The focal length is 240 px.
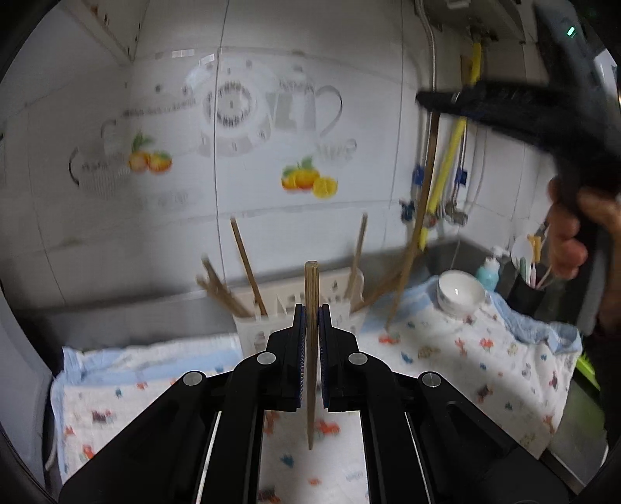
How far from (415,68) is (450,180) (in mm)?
273

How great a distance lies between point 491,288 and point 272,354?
2.078 feet

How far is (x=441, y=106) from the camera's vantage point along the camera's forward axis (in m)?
0.139

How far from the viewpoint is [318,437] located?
251 millimetres

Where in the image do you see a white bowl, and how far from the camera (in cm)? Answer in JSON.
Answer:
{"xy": [460, 295], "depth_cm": 51.1}

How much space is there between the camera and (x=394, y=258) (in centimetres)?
51.8

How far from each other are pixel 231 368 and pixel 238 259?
0.182 m

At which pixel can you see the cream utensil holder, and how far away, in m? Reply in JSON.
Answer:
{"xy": [252, 333], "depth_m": 0.274}

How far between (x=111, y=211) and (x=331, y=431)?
43.7 centimetres

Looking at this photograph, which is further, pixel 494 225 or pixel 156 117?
pixel 494 225

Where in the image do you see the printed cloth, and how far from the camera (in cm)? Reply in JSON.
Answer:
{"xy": [466, 361], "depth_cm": 35.8}

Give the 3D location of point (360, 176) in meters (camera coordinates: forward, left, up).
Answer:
(0.410, -0.085, 0.134)

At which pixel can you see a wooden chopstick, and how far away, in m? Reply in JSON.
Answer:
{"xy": [311, 349], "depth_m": 0.124}

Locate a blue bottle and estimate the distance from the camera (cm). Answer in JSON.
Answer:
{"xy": [487, 271], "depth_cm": 49.6}

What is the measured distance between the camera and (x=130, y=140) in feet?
0.736

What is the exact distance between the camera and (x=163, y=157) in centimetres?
25.8

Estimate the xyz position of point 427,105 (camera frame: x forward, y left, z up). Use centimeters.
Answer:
(14.9, -9.2, 11.7)

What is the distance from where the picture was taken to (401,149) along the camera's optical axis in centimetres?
42.4

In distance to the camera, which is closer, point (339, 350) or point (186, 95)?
point (339, 350)

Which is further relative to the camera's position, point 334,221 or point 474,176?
point 474,176

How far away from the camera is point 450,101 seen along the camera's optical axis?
129 millimetres

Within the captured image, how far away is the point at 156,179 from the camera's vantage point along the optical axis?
0.876 feet
